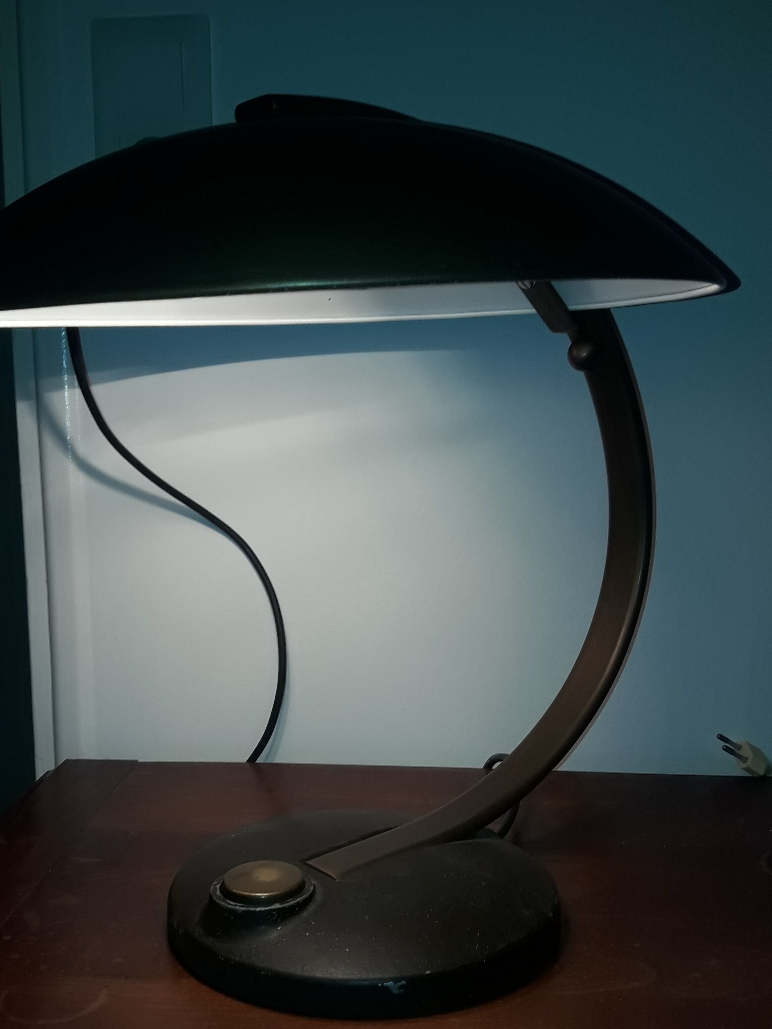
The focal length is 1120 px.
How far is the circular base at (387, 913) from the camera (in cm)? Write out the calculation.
Opposite edges: (167, 913), (560, 913)
True size ≈ 20.8 cm
Size in pixels = 560 − 167 = 393 px
Depth = focal length × true size ÷ size in pixels = 1120 × 20.8 ÷ 393 = 59.3 cm
